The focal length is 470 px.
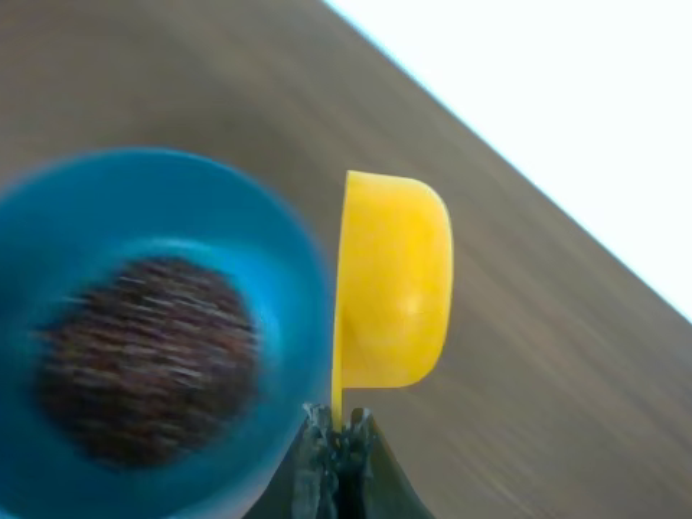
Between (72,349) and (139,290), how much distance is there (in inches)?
1.72

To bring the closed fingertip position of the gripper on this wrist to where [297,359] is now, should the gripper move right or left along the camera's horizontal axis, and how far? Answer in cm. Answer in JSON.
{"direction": "left", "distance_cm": 2.5}

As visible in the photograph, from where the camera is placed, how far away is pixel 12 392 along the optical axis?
214 mm

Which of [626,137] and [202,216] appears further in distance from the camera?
[626,137]

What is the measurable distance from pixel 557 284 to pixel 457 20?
0.777 ft

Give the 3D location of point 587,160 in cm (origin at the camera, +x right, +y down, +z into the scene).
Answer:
(20.3, -8.3, 39.0)

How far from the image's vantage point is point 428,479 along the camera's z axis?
30.1 centimetres

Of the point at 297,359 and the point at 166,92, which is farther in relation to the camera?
the point at 166,92

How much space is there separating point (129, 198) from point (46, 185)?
3.9 cm

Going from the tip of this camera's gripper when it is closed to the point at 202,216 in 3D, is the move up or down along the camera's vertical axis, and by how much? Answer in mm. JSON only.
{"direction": "up", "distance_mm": 59}

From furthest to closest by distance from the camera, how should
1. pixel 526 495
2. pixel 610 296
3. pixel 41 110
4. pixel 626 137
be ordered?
pixel 610 296
pixel 626 137
pixel 41 110
pixel 526 495

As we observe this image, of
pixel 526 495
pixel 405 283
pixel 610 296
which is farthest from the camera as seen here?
pixel 610 296

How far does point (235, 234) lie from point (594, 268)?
31.9cm

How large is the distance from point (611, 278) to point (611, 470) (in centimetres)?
16.0

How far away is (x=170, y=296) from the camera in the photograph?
0.865ft

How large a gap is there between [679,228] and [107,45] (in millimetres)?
483

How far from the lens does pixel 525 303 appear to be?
1.236 ft

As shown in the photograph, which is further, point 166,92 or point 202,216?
point 166,92

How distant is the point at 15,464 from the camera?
0.624 feet

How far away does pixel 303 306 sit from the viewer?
0.245 metres

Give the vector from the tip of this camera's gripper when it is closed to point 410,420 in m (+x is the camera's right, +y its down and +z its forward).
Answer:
(0.043, 0.073, 0.219)

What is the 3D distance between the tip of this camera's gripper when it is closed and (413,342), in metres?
0.025

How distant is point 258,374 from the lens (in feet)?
0.848

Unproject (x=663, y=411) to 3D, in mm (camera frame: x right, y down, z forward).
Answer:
(254, 121, 370)

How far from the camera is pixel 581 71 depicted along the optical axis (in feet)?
1.148

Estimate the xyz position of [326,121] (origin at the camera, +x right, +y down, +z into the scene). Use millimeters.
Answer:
(-16, -117, 398)

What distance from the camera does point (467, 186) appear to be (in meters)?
0.410
